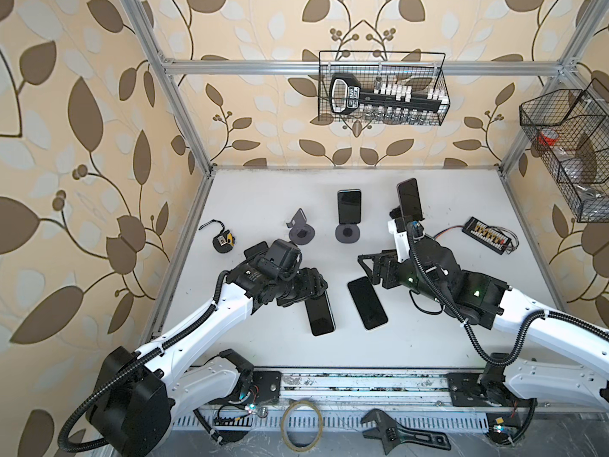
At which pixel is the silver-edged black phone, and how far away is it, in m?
(372, 314), 0.856 m
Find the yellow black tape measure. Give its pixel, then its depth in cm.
(226, 240), 98.9 cm
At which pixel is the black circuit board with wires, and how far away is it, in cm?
(485, 234), 101.7 cm
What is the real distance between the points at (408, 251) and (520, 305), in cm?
19.1
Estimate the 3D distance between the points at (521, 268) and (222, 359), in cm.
87.8
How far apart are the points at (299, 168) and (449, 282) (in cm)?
83.2
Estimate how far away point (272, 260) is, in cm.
63.7
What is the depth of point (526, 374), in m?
0.60
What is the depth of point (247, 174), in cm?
123.2
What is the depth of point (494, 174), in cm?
121.7
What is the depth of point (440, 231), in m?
1.04
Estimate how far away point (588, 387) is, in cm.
49.5
